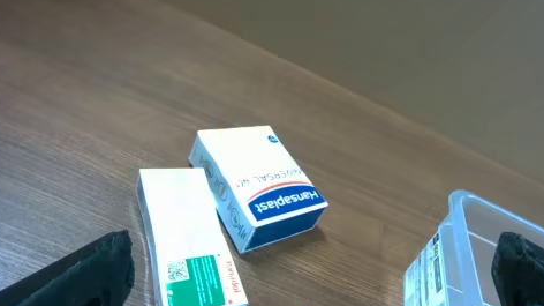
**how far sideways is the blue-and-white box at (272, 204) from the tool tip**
3.4 cm to the left

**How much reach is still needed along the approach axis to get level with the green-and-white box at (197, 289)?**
Approximately 8.7 cm

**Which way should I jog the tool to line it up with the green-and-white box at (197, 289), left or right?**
Left

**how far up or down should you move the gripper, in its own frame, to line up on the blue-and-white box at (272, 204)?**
11.7 cm down

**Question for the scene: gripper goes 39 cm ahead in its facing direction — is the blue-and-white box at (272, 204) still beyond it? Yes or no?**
No

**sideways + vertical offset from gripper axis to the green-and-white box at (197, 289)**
7.2 cm to the left, then 12.1 cm down

